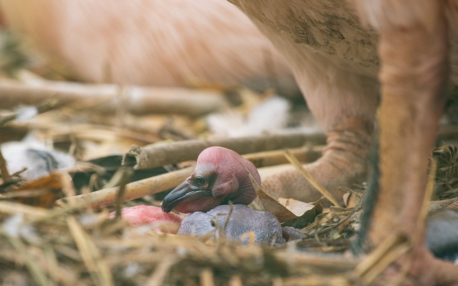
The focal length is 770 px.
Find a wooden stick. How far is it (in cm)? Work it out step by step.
Pixel: (178, 179)
Endpoints: (58, 203), (322, 146)
Span in pixels = sqrt((322 - 58)^2 + (203 - 146)^2) = 270 px
Real span ≈ 19.0 cm
Depth = focal length * real span / span in pixels = 770 * 19.0 / 270 = 54.2 cm
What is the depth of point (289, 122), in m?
0.821
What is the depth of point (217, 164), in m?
0.485
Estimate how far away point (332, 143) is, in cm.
63.6
